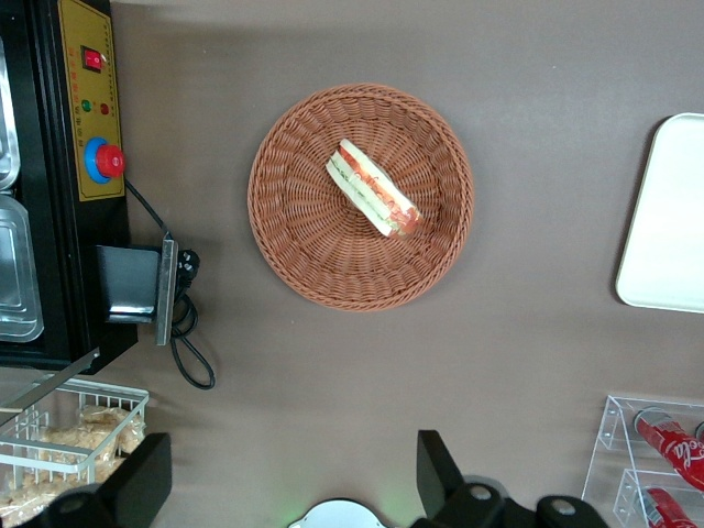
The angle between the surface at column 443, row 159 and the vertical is 31 degrees.
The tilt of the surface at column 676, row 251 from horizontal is 1 degree.
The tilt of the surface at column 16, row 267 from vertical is 81 degrees.
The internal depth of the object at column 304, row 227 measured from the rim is 4 centimetres.
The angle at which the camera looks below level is 76 degrees.
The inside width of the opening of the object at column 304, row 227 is 27 centimetres.
